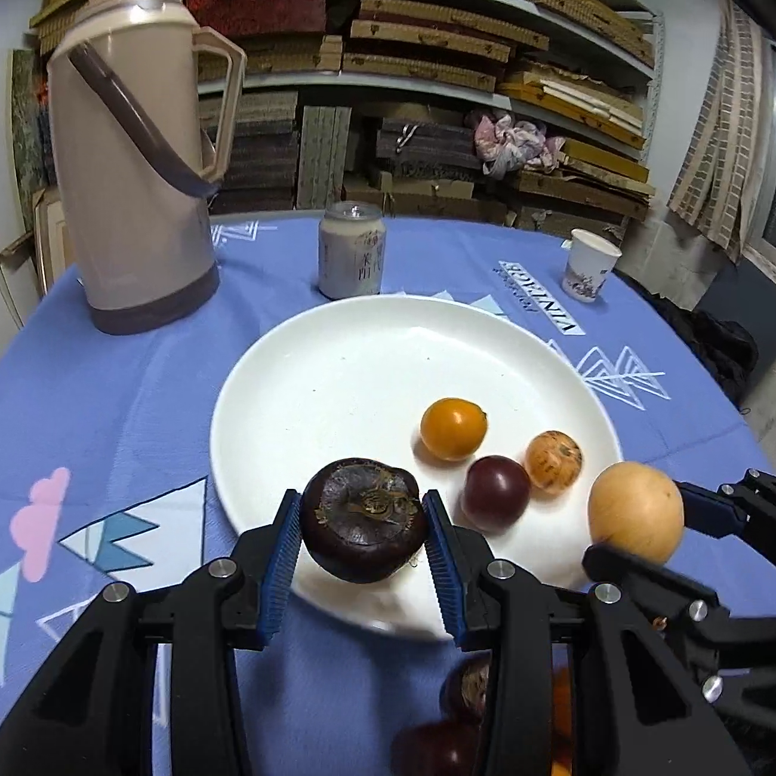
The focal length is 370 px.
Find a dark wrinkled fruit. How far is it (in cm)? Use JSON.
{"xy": [362, 516], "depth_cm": 10.3}
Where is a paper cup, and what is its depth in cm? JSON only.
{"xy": [591, 259], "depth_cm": 37.0}
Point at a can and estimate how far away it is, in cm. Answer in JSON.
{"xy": [353, 230], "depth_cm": 29.9}
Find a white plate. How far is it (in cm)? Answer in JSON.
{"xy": [346, 378], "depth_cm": 26.5}
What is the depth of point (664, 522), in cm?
9.0
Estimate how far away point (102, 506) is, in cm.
18.4
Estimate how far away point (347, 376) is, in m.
0.267
